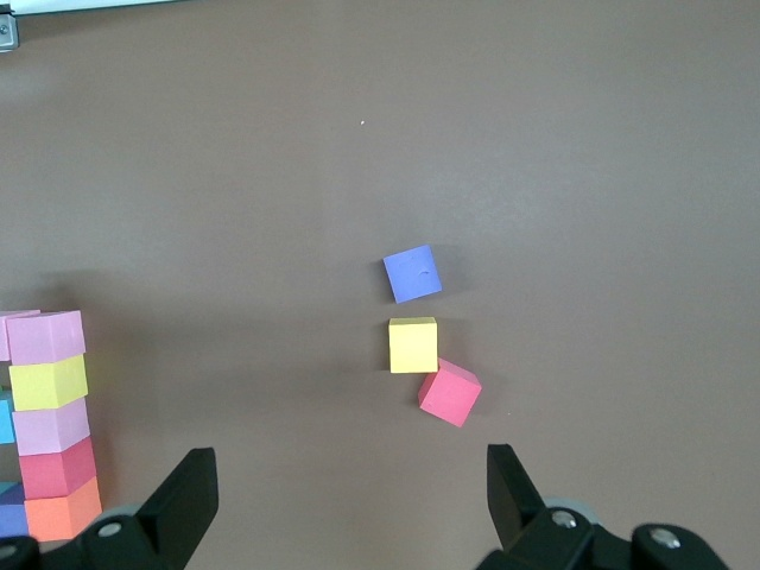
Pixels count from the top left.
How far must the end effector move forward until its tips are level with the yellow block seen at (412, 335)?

41.0 cm

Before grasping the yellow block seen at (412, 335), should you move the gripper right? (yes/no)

yes

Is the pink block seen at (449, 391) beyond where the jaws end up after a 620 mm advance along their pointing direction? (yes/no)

no

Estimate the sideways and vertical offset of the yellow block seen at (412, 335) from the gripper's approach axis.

5.2 cm to the right / 4.9 cm down

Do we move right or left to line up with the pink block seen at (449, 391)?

right

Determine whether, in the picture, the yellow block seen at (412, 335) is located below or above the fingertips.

above

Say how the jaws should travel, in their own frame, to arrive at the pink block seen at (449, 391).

9.9 cm to the right / 12.2 cm down / 41.0 cm forward

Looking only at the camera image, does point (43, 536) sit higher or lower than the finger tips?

lower

